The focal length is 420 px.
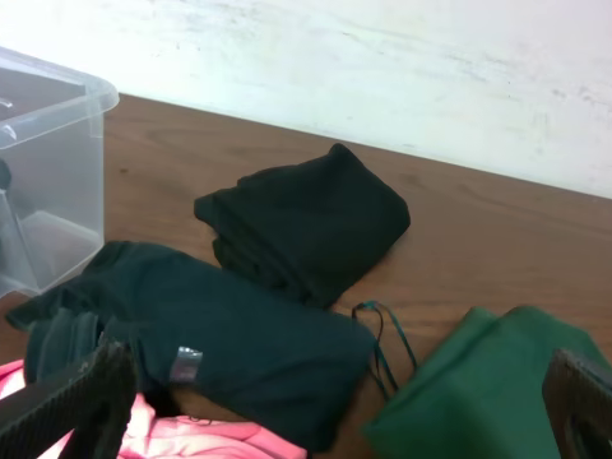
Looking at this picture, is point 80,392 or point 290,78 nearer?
point 80,392

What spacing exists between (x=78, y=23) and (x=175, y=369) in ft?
1.839

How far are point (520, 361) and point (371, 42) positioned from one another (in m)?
0.452

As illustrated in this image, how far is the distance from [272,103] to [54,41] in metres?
0.314

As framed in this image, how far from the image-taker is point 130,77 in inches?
24.33

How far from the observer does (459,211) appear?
503mm

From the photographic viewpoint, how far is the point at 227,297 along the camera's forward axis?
284 millimetres

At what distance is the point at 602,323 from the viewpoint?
1.219 feet

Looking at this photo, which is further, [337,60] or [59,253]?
[337,60]

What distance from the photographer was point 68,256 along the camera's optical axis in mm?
315

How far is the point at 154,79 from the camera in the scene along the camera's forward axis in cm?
61.5

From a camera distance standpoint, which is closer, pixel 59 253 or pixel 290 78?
pixel 59 253

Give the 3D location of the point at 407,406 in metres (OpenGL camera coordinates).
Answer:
(0.056, -0.096, -0.222)

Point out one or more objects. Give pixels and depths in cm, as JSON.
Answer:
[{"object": "pale wall", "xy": [446, 77], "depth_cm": 55.2}]

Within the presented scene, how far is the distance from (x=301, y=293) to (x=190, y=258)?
9.3cm

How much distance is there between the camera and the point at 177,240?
0.380 meters

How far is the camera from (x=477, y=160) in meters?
0.612

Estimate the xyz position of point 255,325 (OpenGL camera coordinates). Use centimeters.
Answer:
(-3.0, -5.9, -25.9)
